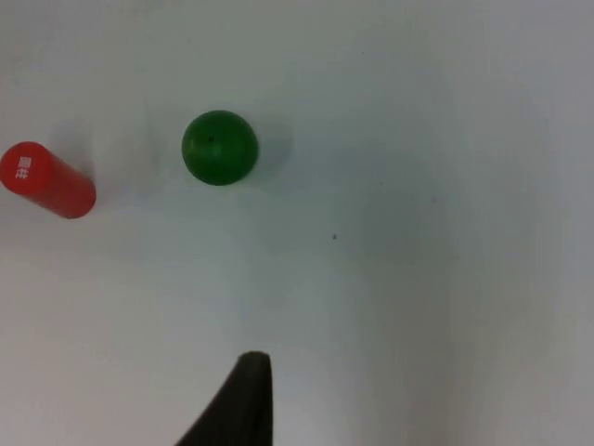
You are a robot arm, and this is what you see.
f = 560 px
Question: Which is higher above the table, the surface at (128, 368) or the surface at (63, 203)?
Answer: the surface at (63, 203)

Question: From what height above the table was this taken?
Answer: around 33.4 centimeters

